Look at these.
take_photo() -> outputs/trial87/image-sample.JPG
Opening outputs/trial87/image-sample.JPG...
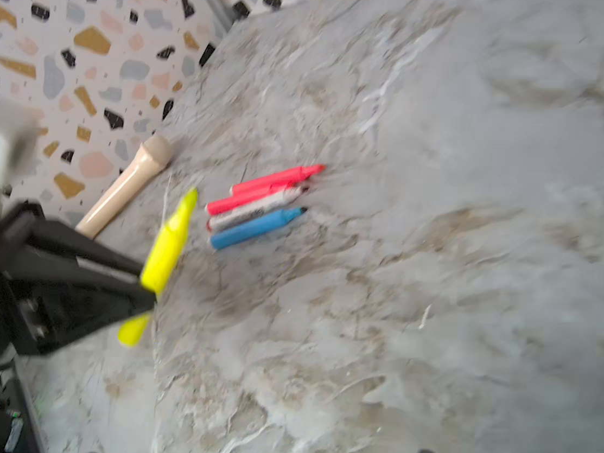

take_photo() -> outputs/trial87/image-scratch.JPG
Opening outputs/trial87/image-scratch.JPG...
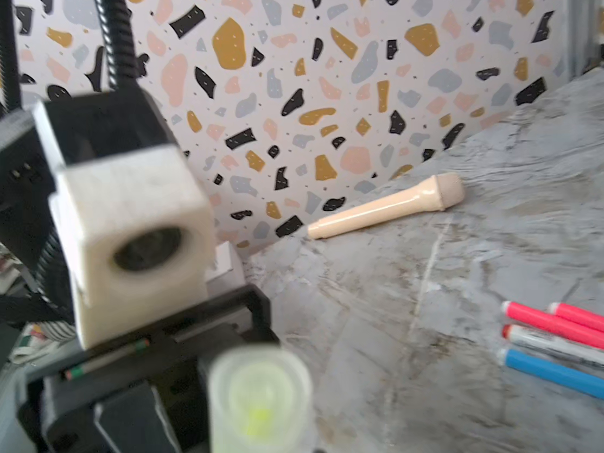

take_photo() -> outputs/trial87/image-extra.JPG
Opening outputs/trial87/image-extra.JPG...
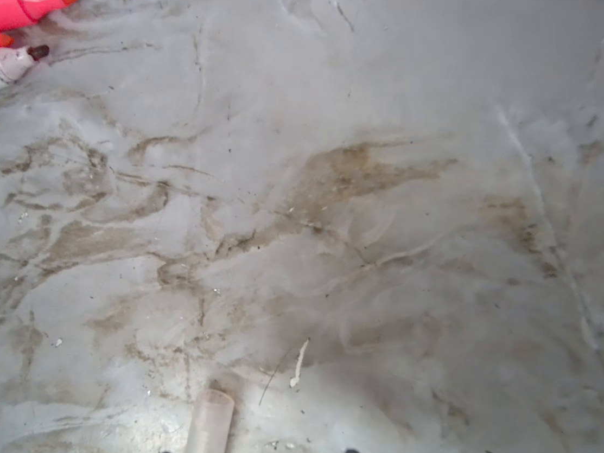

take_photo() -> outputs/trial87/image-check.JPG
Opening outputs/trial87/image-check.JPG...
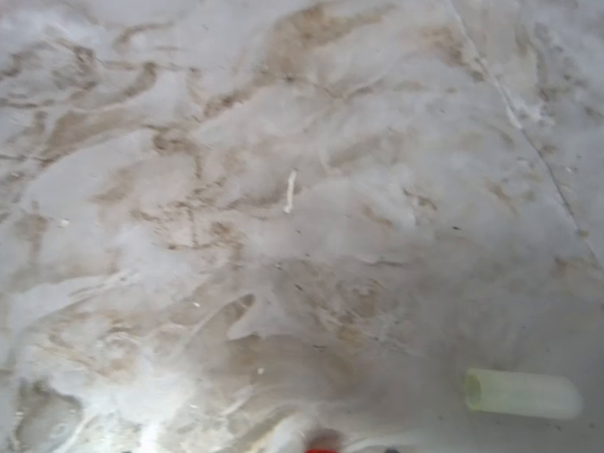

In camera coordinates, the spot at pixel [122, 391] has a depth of 0.154m.
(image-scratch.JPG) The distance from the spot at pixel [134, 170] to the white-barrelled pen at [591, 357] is 0.388m.
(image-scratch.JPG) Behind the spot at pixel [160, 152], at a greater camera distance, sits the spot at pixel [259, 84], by 0.548m.
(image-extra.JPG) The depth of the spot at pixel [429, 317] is 0.142m.
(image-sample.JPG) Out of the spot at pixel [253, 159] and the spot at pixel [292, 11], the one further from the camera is the spot at pixel [292, 11].
